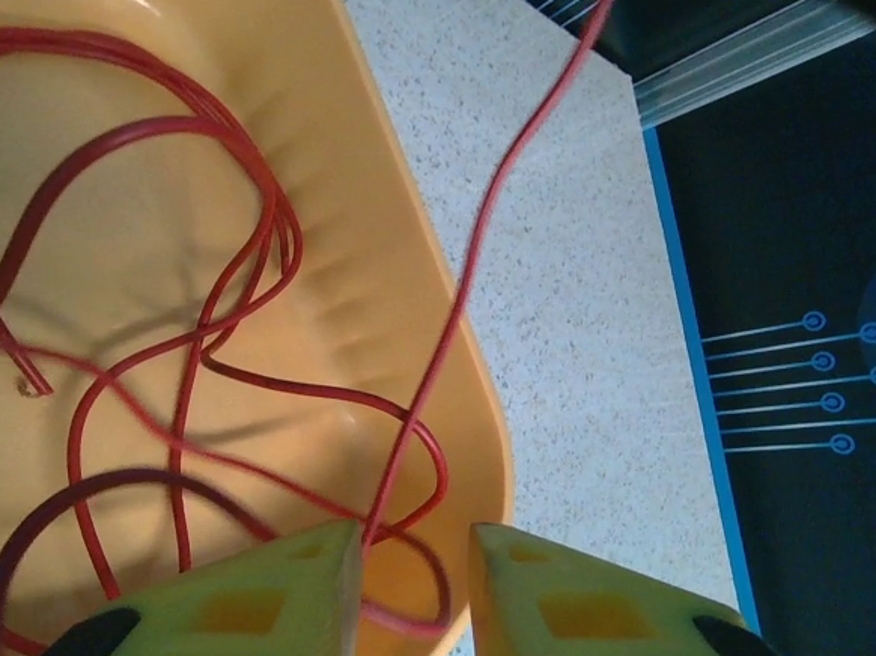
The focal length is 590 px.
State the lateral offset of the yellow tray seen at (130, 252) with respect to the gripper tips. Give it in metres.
left by 0.09 metres
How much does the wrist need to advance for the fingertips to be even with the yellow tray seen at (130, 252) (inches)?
~4 inches
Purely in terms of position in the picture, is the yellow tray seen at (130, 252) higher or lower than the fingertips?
higher
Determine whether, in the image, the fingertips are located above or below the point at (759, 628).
above
